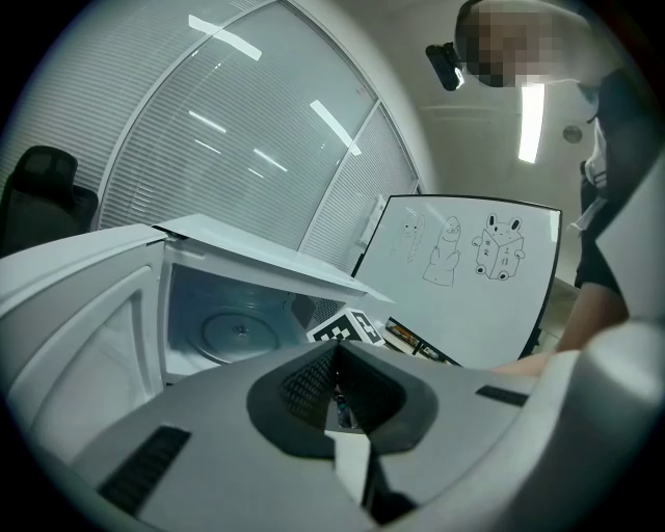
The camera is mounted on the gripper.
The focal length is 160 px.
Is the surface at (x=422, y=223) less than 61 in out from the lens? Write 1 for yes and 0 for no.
1

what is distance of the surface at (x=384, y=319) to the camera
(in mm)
357 mm.

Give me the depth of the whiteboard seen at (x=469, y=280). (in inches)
Approximately 25.6 in.

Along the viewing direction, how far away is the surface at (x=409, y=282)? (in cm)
Close to 92.0 cm.

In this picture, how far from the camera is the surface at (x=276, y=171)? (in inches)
The surface at (x=276, y=171) sits about 29.4 in away.

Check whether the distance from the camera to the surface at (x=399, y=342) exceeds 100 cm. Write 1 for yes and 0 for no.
1

